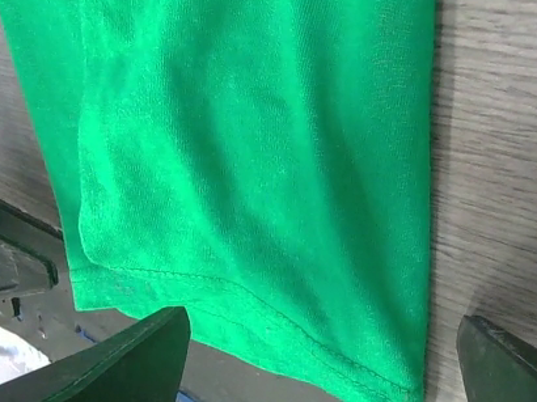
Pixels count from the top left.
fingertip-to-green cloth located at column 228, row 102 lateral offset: 2.9 cm left
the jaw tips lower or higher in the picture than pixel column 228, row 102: lower
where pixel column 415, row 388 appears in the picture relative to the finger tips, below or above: below
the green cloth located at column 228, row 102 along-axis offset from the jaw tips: 5.6 cm
